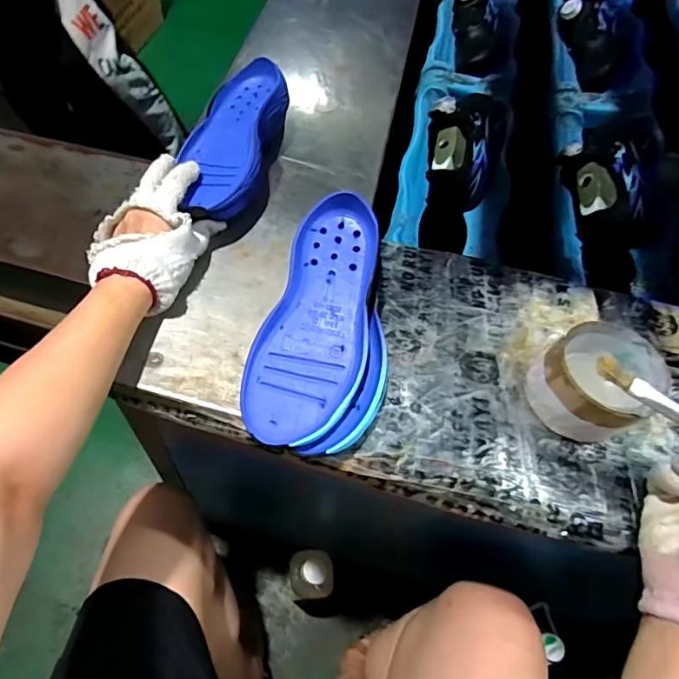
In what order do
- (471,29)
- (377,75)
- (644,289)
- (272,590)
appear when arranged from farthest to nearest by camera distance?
(272,590) → (471,29) → (377,75) → (644,289)

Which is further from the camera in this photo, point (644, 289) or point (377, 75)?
point (377, 75)

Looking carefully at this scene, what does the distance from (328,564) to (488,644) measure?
0.307m

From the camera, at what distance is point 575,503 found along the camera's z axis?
0.405 meters

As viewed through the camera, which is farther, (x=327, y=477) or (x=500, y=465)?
(x=327, y=477)

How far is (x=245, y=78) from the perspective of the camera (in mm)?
525

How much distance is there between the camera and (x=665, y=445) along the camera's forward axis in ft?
1.434

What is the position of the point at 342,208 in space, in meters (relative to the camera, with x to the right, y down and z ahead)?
(-0.001, -0.115, 0.436)

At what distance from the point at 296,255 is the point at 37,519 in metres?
0.270

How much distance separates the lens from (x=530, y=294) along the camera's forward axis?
1.645ft

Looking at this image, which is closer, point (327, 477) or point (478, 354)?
point (478, 354)

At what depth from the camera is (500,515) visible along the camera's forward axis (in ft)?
1.315

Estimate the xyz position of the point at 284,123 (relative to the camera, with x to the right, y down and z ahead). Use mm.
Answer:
(-68, -254, 575)

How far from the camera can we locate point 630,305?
50.5 centimetres

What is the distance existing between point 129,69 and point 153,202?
2.084 feet

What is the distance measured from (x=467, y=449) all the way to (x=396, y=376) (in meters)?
0.078

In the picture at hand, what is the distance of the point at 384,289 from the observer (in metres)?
0.480

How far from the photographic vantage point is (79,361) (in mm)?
329

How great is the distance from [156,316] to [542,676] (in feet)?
1.544

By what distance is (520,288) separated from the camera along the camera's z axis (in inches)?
19.88

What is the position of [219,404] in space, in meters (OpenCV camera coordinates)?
(-0.102, 0.054, 0.406)

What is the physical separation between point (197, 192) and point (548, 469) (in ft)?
1.257

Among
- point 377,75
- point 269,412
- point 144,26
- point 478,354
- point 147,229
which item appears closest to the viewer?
point 269,412
